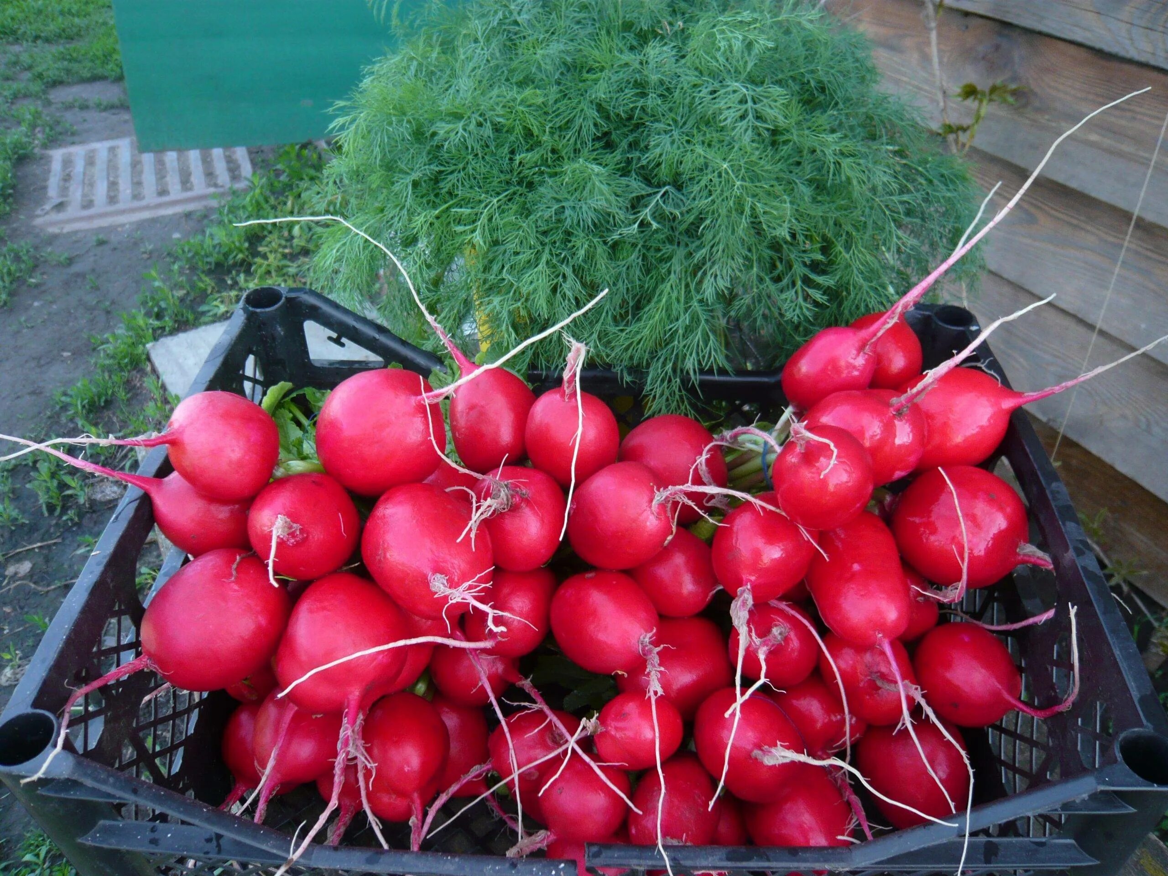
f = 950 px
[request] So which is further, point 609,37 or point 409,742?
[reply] point 609,37
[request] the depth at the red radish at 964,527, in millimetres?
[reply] 304 millimeters
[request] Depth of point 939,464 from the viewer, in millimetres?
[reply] 331 millimeters
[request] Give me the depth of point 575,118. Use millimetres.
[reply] 369 millimeters
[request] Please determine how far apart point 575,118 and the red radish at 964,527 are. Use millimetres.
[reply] 207 millimeters
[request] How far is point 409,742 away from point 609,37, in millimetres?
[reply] 279 millimeters
